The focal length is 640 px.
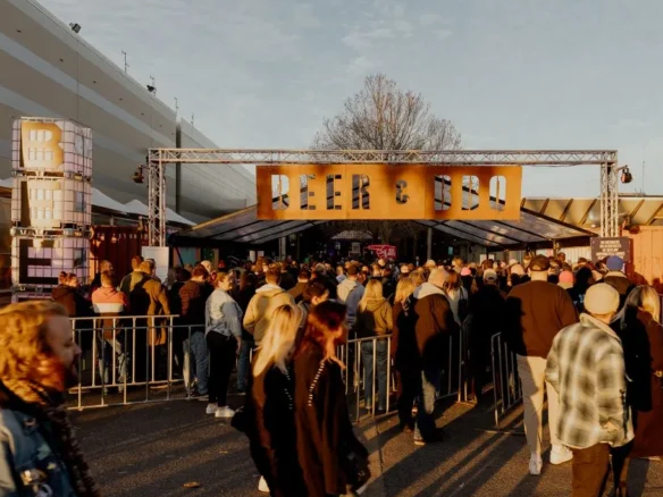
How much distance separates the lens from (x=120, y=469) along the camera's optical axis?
231 inches

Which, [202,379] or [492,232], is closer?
[202,379]

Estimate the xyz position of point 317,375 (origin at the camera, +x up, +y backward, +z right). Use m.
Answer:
(-0.64, -3.29, -0.07)

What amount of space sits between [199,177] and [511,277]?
4048 cm

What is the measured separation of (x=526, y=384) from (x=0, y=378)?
4.77m

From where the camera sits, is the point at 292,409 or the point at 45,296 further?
the point at 45,296

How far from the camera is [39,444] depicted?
6.81 feet

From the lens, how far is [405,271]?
42.4 feet

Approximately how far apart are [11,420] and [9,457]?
0.36 ft

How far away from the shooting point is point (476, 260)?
44602 mm

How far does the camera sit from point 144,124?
133ft

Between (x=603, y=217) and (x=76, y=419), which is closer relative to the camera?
(x=76, y=419)

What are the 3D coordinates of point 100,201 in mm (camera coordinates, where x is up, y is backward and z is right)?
(1351, -18642, -6579)

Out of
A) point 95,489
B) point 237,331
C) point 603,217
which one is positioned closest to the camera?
point 95,489

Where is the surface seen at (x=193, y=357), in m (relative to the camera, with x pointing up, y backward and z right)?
(-1.51, -9.01, -1.90)

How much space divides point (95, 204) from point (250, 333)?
35.3ft

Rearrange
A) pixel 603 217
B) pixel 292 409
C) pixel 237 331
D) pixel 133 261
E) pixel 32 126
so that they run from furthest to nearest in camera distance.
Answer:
pixel 603 217 > pixel 32 126 > pixel 133 261 > pixel 237 331 > pixel 292 409

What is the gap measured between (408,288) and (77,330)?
4.34 metres

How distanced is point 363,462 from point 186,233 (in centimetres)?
1972

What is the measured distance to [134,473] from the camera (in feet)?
18.8

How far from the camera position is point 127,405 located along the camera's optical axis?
828cm

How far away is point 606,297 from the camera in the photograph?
3795mm

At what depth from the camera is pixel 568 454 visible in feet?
19.2
